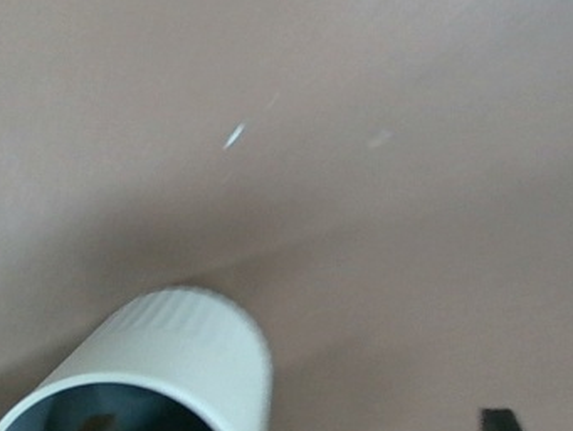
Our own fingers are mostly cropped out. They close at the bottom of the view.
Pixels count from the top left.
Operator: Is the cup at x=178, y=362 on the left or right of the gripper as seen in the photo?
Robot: Horizontally, the cup at x=178, y=362 is offset from the gripper to the left.
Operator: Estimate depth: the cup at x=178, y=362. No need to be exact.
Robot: From the lens, the cup at x=178, y=362 is about 0.20 m away.
